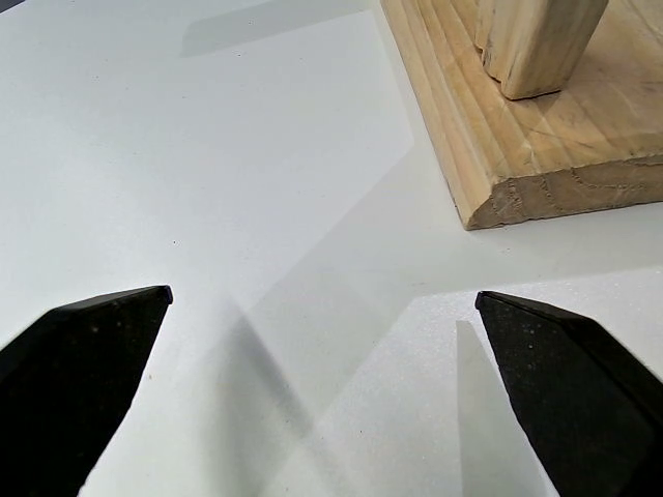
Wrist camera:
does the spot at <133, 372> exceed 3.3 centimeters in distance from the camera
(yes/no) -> Yes
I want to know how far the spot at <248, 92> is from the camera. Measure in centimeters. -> Approximately 16.4 centimeters
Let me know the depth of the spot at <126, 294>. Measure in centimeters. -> Approximately 8.1 centimeters
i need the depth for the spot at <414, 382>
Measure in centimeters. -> Approximately 9.5 centimeters
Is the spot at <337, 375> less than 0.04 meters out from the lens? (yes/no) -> No
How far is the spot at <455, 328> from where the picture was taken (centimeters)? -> Approximately 10.1 centimeters
